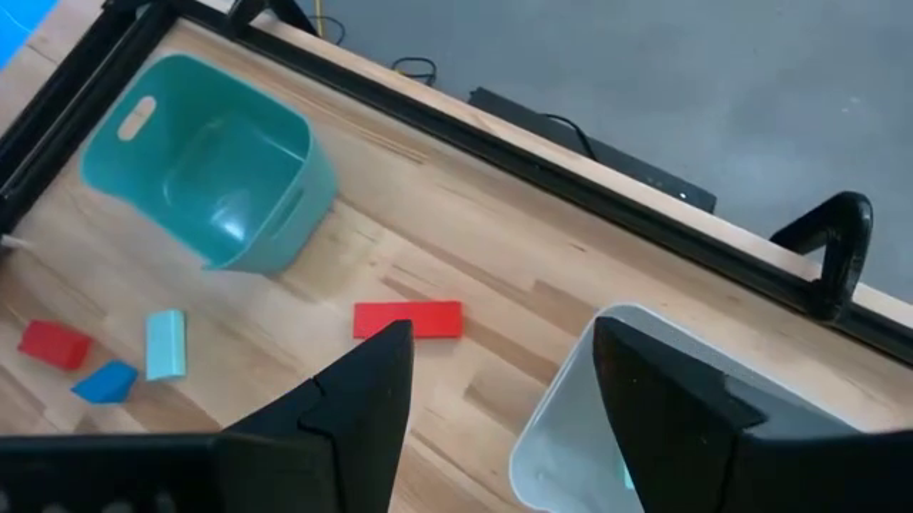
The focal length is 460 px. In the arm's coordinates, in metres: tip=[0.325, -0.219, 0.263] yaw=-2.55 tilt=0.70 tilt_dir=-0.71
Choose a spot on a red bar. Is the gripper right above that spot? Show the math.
Red bar: at (435, 315)
Going straight down, the gripper lands at: (550, 380)
Gap right in the image ≈ -0.091 m
Gap up in the image ≈ 0.054 m
Image right, in the arm's axes = (cos(yaw), sin(yaw)) = (cos(-2.55), sin(-2.55)) = (-0.830, -0.558)
Image up, in the arm's axes = (-sin(yaw), cos(yaw)) = (0.558, -0.830)
Move = gap right × image right + gap up × image up = -0.091 × (-0.830, -0.558) + 0.054 × (0.558, -0.830) = (0.106, 0.006) m
Goal = tip + move = (0.325, -0.219) + (0.106, 0.006) = (0.431, -0.213) m
Length of the move = √(0.106² + 0.006²) = 0.106 m
Lined up (within 0.02 m)? 0.106 ≥ 0.02, so no
